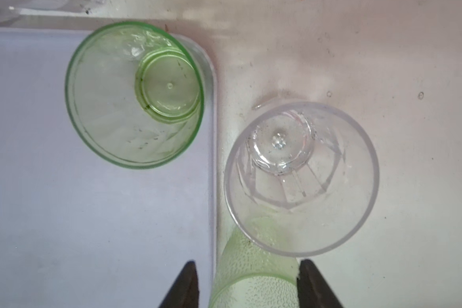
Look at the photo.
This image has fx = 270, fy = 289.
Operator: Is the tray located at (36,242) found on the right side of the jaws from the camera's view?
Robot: no
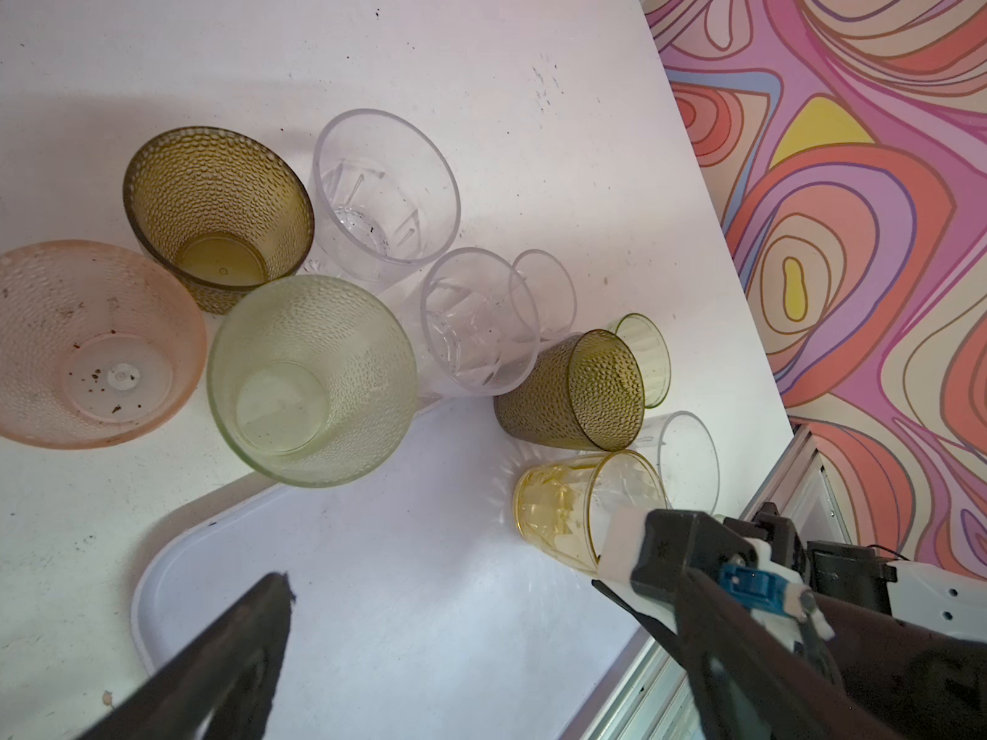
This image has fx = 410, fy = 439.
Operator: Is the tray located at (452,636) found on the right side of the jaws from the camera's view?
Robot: no
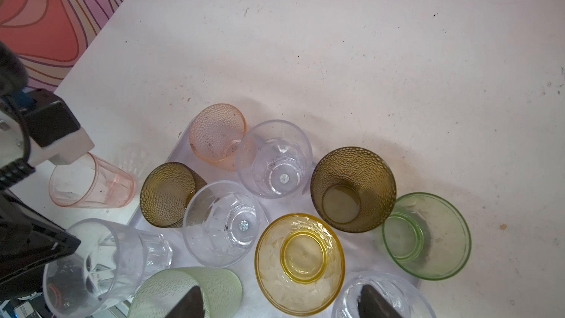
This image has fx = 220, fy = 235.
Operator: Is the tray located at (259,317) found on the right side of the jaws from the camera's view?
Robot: no
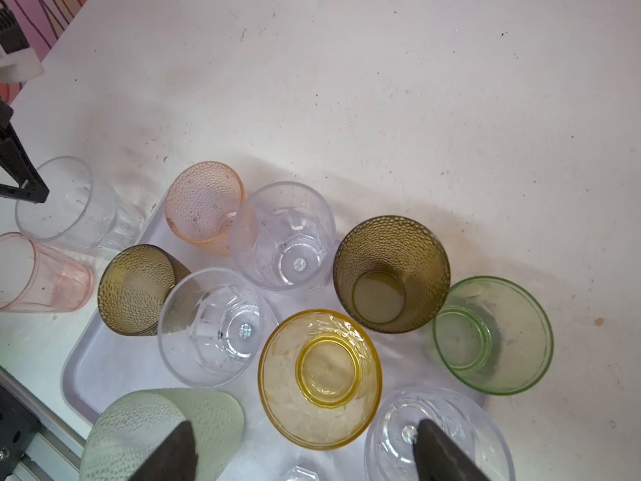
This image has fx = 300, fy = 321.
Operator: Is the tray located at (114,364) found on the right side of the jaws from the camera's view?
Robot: no
